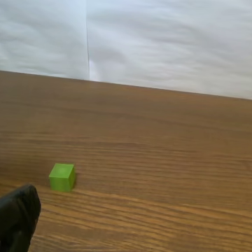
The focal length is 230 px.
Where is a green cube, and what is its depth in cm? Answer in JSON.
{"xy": [62, 177], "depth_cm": 30.5}
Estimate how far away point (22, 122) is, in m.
0.447
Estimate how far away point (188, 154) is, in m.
0.404
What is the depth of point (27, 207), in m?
0.089
